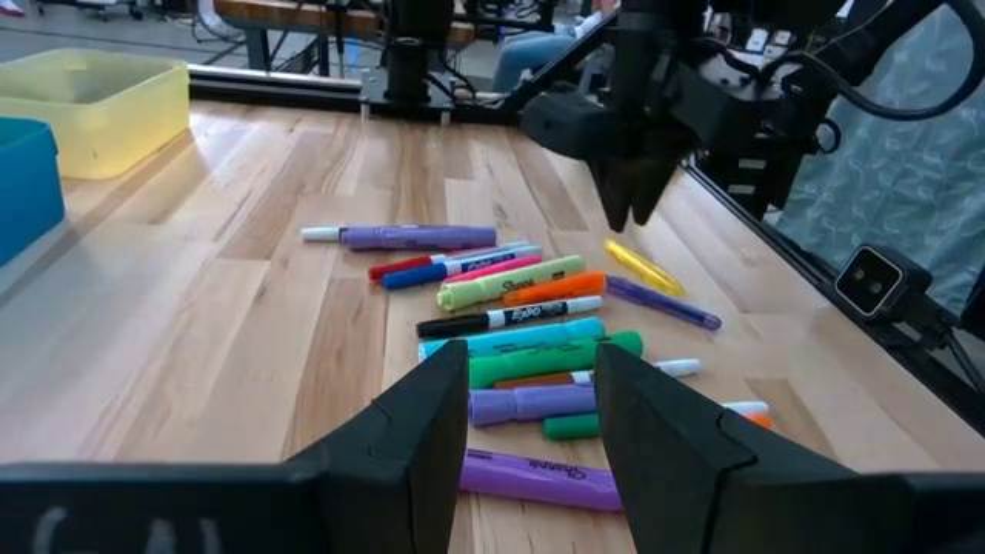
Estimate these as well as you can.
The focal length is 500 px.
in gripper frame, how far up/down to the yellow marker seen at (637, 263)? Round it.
down 0.07 metres

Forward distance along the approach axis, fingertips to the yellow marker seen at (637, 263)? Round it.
0.30 metres

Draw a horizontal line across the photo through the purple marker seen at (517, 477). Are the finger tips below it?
no

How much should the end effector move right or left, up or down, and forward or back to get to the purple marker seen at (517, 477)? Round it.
left 0.00 metres; down 0.11 metres; forward 0.09 metres

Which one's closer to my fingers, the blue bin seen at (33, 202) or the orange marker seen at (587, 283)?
the orange marker

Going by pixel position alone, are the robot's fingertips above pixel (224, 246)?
no

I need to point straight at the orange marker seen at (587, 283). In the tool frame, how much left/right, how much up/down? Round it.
right 0.06 metres; down 0.08 metres

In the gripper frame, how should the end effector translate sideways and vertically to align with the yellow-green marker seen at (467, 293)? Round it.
left 0.03 metres; down 0.07 metres

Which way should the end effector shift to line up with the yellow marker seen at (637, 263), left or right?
right

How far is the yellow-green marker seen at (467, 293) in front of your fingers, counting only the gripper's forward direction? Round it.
0.23 metres

